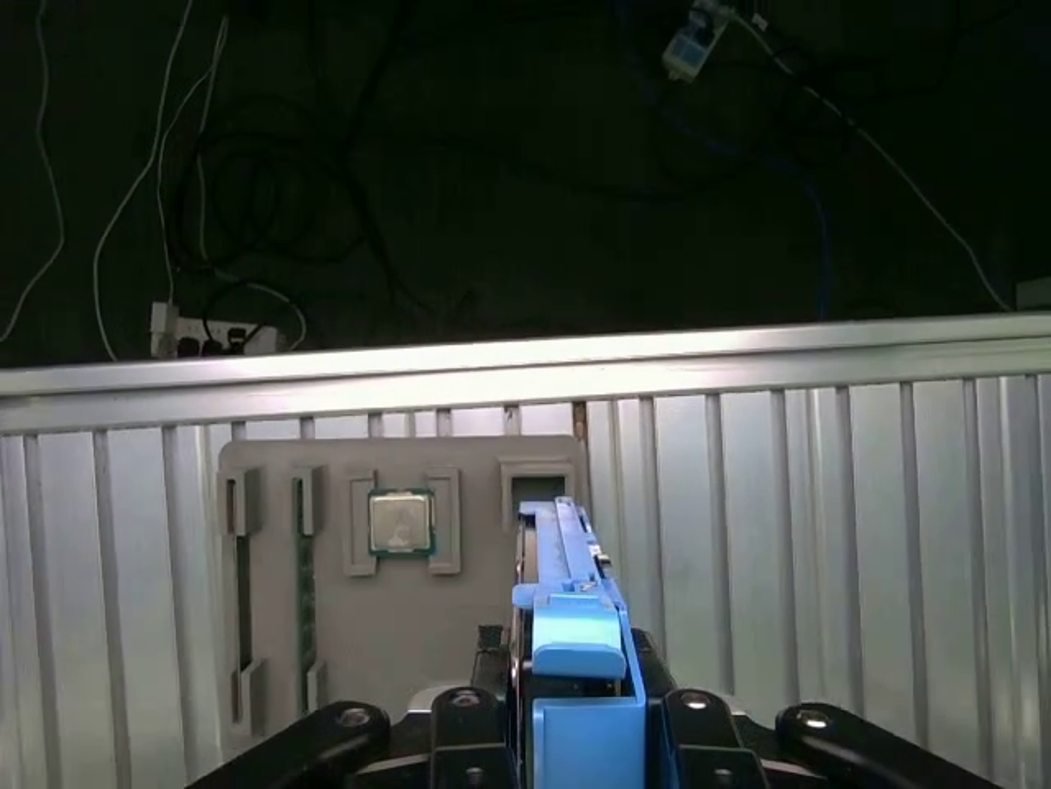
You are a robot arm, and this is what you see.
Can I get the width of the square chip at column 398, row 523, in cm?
Approximately 3.6 centimeters.
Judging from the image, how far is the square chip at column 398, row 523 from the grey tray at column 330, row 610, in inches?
~2.6 inches
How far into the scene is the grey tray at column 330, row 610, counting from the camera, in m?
Around 0.371 meters.
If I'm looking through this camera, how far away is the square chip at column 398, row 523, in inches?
Somewhere near 14.2 inches.
